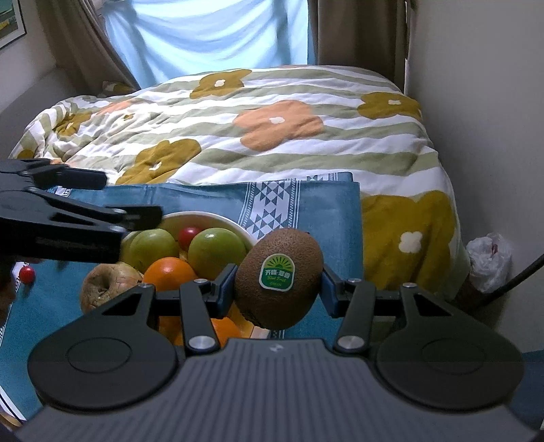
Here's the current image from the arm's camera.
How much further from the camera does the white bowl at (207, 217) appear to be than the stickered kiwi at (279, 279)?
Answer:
Subtracting the depth of the stickered kiwi at (279, 279) from that of the white bowl at (207, 217) gives 15.0 cm.
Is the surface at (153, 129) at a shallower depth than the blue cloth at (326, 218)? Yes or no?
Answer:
No
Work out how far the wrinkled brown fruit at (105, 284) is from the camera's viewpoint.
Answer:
The distance between the lens and the wrinkled brown fruit at (105, 284) is 18.6 cm.
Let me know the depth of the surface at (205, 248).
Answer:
The surface at (205, 248) sits 21.7 cm from the camera.
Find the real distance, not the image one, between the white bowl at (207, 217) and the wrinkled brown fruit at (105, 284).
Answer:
The wrinkled brown fruit at (105, 284) lies at a distance from the white bowl at (207, 217) of about 12.9 cm.
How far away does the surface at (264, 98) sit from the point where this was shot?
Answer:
Seen from the camera, the surface at (264, 98) lies at a depth of 88.7 cm.
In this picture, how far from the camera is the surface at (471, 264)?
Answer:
The estimated depth of the surface at (471, 264) from the camera is 48.6 cm.
